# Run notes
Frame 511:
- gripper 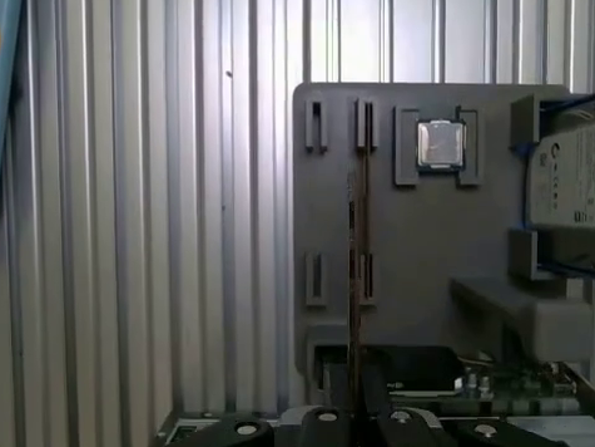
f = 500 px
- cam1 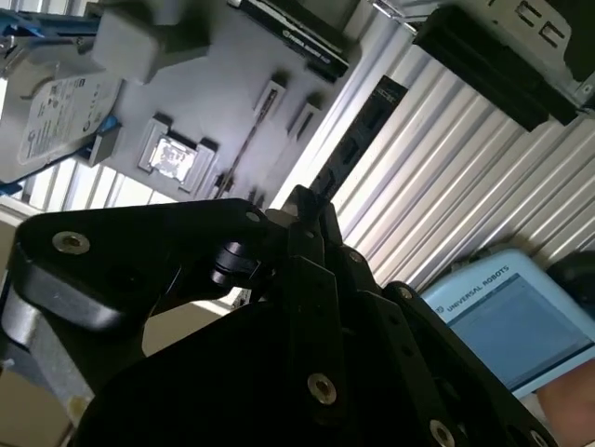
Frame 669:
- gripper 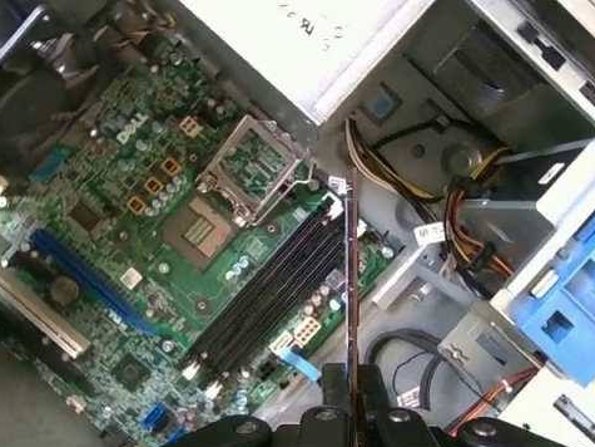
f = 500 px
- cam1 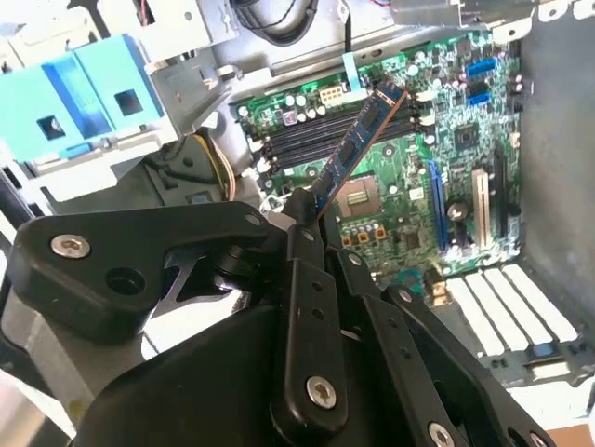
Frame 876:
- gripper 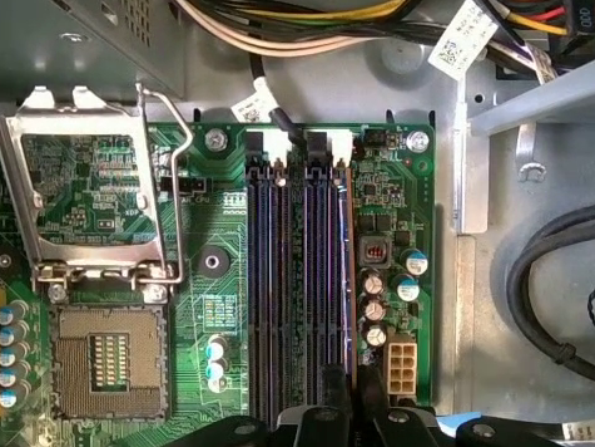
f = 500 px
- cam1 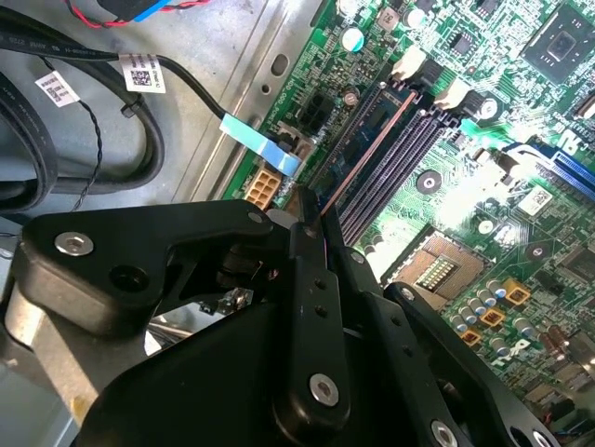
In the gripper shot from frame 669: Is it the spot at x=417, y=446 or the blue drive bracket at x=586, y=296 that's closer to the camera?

The spot at x=417, y=446

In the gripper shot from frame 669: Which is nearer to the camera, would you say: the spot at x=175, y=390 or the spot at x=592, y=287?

The spot at x=592, y=287

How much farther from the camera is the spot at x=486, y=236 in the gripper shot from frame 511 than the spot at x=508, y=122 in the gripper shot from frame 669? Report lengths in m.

0.064 m

